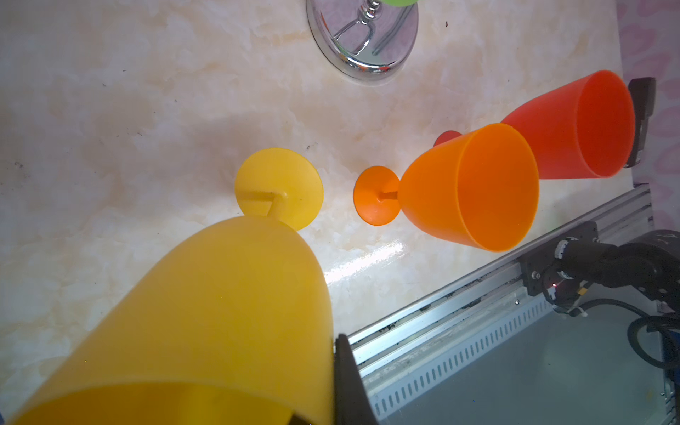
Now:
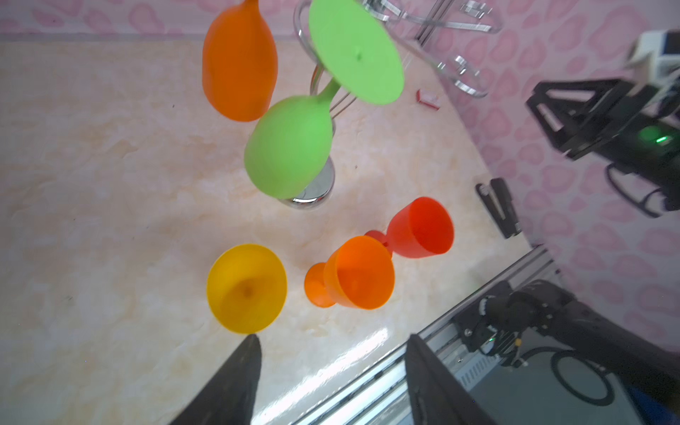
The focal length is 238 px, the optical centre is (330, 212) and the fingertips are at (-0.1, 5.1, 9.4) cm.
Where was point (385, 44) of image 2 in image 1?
out of view
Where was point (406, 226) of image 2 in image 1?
[567, 122]
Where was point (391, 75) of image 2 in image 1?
out of view
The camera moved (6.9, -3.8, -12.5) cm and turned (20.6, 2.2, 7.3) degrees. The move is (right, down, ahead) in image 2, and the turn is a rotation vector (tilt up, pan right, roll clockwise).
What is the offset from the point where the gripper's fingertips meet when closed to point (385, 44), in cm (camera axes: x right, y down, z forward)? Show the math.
In image 1: out of view, so can't triangulate
Depth: about 16.9 cm
Right of the camera: about 3.9 cm
Down from the camera: about -11.2 cm
Offset = (right, down, depth) - fingertips = (3.9, -11.2, 16.9) - (-0.1, 5.1, 9.4) = (4.0, -16.3, 7.5) cm
Between the fingers? no
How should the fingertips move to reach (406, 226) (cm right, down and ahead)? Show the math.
In image 1: (567, 122)
Lens distortion: small
Corrected for the turn = (567, 122) rotated by (-20.6, -2.2, -7.3) degrees = (525, 188)
Shift in x = 525 - 406 = 119 px
Pixels from centre = 525 - 330 = 195 px
Depth = (focal length * move right - pixels from centre * move ahead) / shift = (238 * 6.9 - 195 * (-12.5)) / 119 = (1642.2 - (-2437.5)) / 119 = 4079.7 / 119 = 34.3 cm
Right of the camera = (x - centre x) * depth / focal length = (406 - 330) * 34.3 / 238 = 11.0 cm
Down from the camera = (y - centre y) * depth / focal length = (226 - 212) * 34.3 / 238 = 2.0 cm
Offset = (right, down, depth) - fingertips = (11.0, 2.0, 34.3) - (-0.1, 5.1, 9.4) = (11.1, -3.1, 24.9) cm
Between the fingers? no
